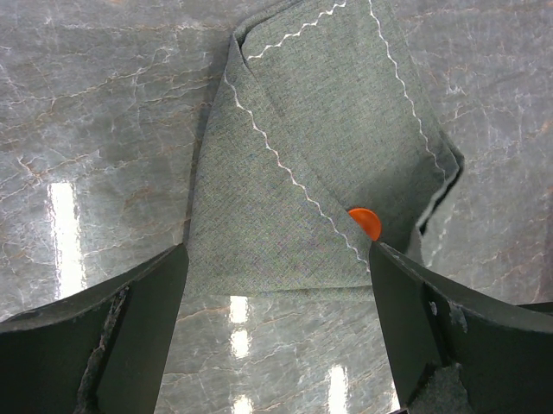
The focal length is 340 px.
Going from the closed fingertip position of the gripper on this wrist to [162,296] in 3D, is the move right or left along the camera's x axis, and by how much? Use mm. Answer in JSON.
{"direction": "left", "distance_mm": 40}

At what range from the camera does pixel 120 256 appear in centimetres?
26.7

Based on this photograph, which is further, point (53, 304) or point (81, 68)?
point (81, 68)

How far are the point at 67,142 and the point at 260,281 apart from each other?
19.1 centimetres

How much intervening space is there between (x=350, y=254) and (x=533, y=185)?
357 mm

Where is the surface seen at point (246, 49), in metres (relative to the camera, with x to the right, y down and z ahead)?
(-0.030, -0.135, 0.287)

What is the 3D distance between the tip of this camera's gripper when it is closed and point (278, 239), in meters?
0.17

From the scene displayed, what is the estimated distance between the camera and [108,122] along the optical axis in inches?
9.94

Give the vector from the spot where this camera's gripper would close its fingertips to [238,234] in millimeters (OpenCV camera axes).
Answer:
(-37, 5, 154)

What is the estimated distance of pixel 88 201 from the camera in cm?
25.3

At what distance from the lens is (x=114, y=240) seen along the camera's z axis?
264mm

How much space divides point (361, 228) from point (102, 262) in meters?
0.24

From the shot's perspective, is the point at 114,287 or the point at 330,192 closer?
the point at 114,287

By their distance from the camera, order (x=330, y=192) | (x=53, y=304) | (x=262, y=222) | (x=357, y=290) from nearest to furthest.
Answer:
(x=53, y=304) → (x=262, y=222) → (x=330, y=192) → (x=357, y=290)

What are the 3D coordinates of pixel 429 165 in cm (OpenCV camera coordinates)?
(17.6, -5.1, 40.0)

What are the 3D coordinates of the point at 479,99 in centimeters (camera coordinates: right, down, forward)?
(25.2, -13.9, 42.7)

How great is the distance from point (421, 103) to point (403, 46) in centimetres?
6.5

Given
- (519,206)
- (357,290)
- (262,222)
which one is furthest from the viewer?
(519,206)

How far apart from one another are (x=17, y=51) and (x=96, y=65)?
4.6 cm

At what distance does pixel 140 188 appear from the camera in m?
0.27

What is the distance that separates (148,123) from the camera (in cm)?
26.5

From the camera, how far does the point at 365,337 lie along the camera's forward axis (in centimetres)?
39.0

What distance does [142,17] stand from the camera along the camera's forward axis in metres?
0.25

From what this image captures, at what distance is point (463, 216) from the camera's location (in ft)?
1.44

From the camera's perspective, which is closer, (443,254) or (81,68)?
(81,68)

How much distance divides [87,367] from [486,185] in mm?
500

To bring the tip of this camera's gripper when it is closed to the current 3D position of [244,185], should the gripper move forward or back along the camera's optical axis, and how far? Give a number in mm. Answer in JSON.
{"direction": "forward", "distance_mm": 148}
